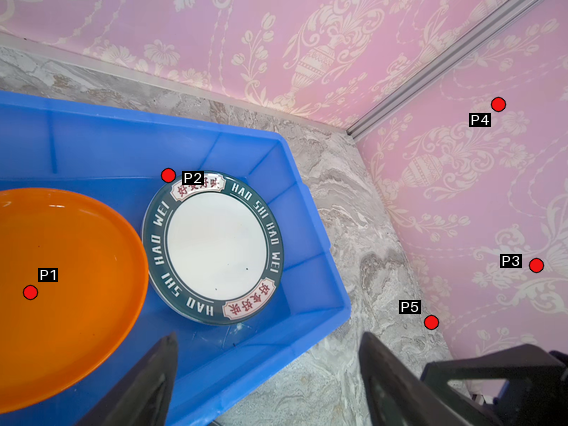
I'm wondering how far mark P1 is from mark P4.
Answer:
Roughly 32.8 inches.
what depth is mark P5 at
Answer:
Somewhere near 23.9 inches.
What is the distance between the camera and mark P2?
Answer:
11.8 inches.
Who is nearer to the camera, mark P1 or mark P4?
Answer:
The closer one is mark P1.
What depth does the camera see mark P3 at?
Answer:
Around 21.4 inches.
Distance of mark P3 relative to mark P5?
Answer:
roughly 9.4 inches
